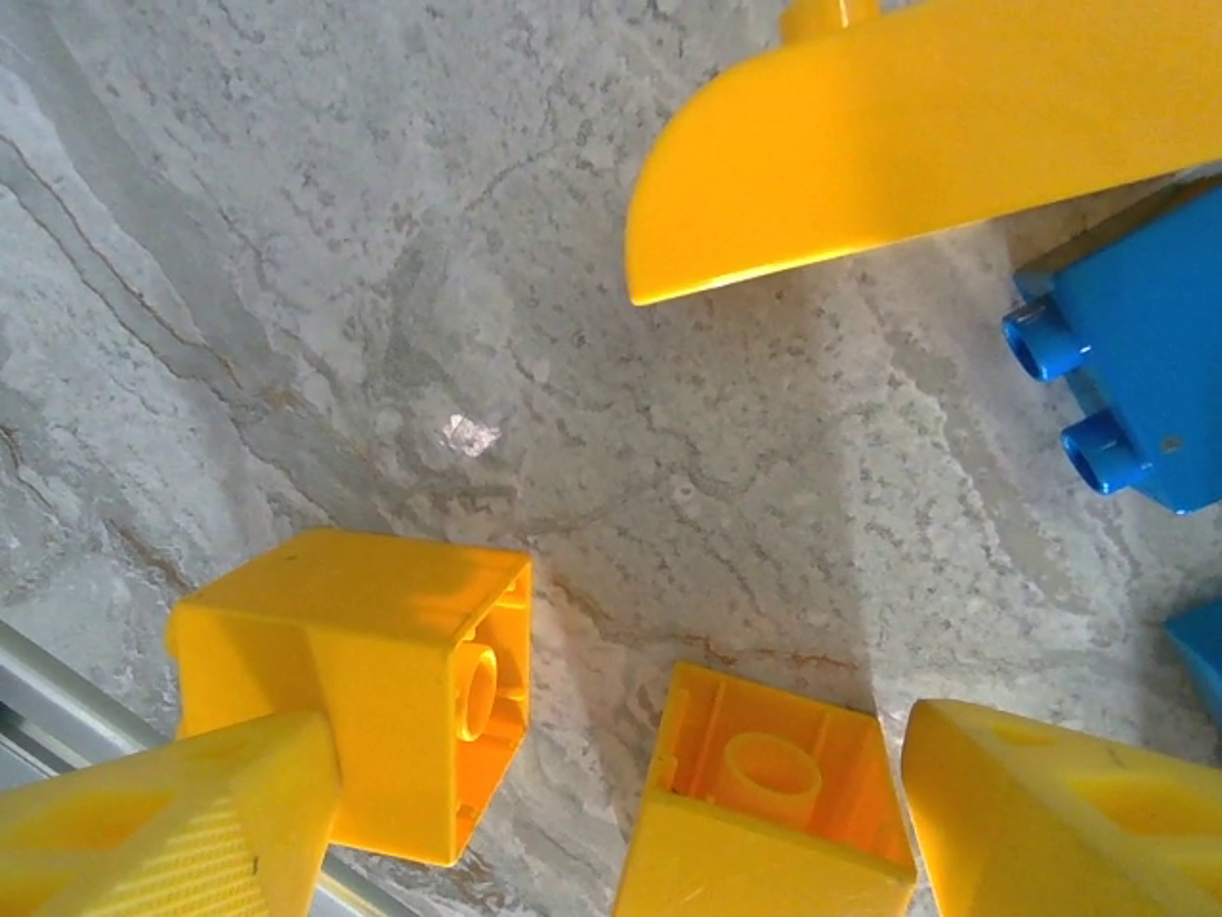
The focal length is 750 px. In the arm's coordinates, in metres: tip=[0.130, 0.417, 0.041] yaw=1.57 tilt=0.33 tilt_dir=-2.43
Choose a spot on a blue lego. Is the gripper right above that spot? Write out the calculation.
Blue lego: pixel (1121, 314)
Spot straight below the gripper: (655, 655)
Offset right in the image ≈ 0.054 m
Offset up in the image ≈ 0.051 m
Image right, in the arm's axes = (cos(yaw), sin(yaw)) = (cos(1.57), sin(1.57)) = (0.001, 1.000)
Image up, in the arm's axes = (-sin(yaw), cos(yaw)) = (-1.000, 0.001)
Move = offset right · image right + offset up · image up = 0.054 · (0.001, 1.000) + 0.051 · (-1.000, 0.001) = (-0.051, 0.054) m
New position = tip + move = (0.130, 0.417) + (-0.051, 0.054) = (0.079, 0.471) m
Distance to move = √((-0.051)² + 0.054²) = 0.074 m
Lined up (within 0.02 m)? 0.074 ≥ 0.02, so no
